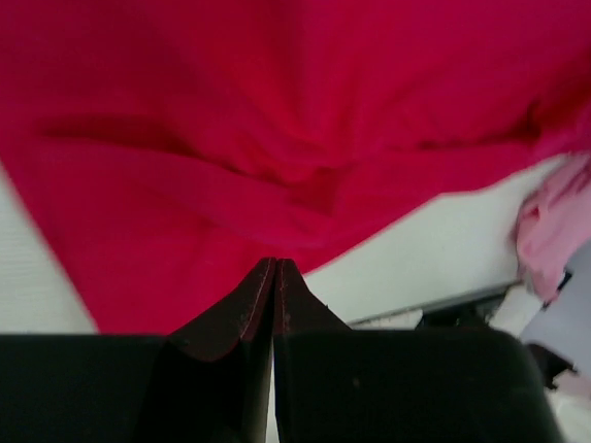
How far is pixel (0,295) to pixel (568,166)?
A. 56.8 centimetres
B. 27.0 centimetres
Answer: A
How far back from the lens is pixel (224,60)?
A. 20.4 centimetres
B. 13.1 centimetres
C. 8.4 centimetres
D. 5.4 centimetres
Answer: A
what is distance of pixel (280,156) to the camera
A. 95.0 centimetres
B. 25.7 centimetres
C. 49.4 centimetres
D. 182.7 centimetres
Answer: B
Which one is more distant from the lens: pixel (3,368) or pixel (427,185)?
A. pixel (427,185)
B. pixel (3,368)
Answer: A
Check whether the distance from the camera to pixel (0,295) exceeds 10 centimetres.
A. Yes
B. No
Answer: A
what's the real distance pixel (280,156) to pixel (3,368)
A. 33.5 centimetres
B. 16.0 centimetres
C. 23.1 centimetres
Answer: C
